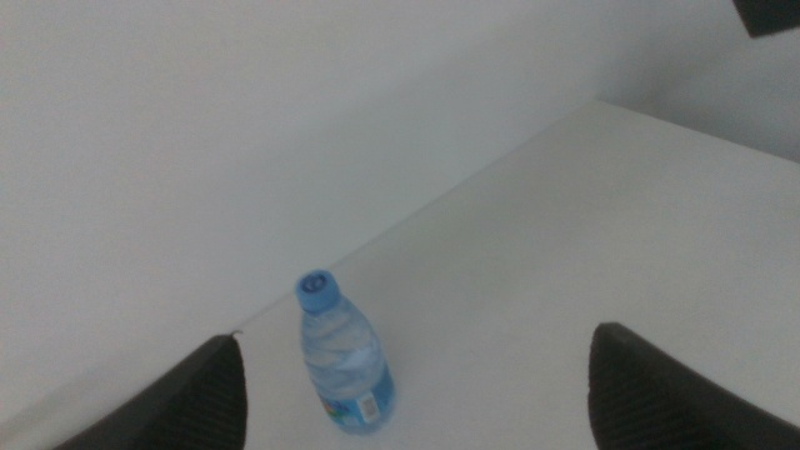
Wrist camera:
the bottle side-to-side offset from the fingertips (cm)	left by 4.8
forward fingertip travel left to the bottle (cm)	27.0
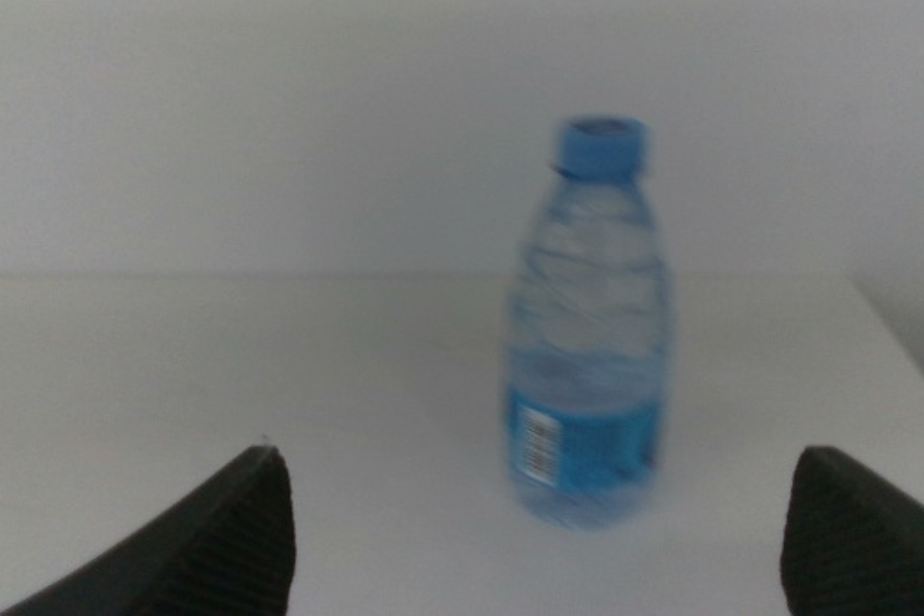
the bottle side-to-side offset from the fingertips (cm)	right by 2.8
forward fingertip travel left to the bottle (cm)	17.3
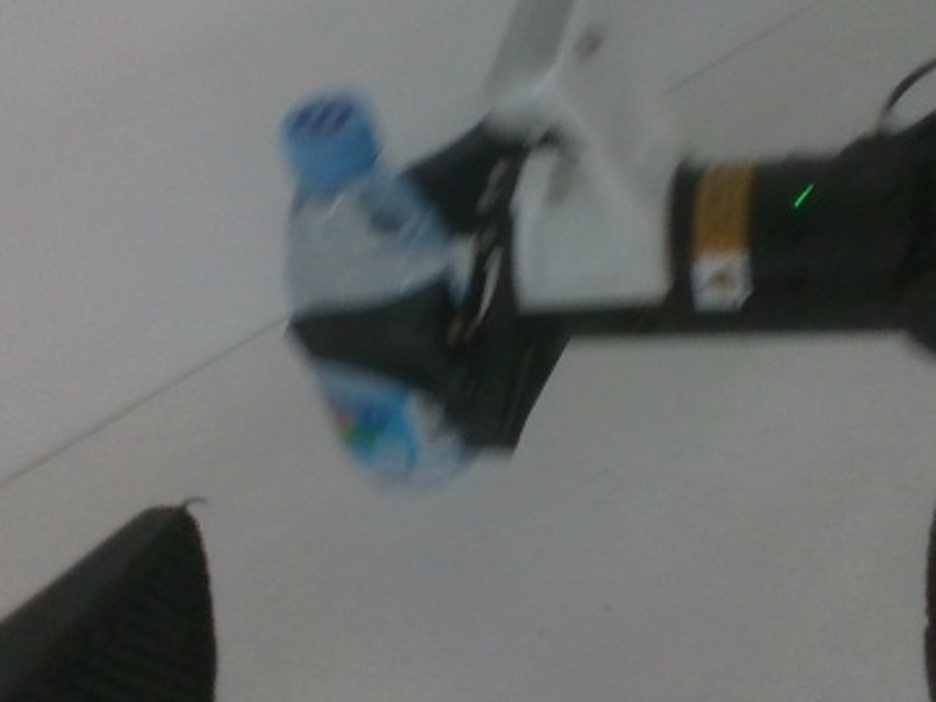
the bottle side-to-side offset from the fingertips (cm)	left by 5.7
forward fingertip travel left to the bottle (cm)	25.7
